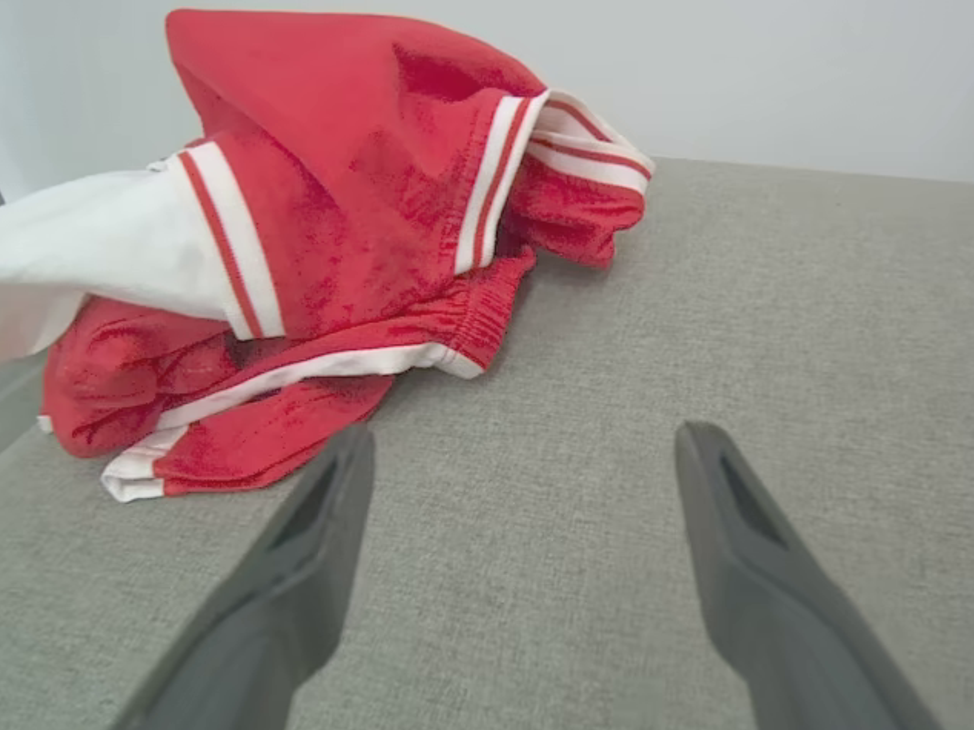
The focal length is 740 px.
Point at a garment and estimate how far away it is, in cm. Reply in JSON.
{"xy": [278, 268], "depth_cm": 23.7}
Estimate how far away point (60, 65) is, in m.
0.78
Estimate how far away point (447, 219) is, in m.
0.26
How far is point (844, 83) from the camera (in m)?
0.59
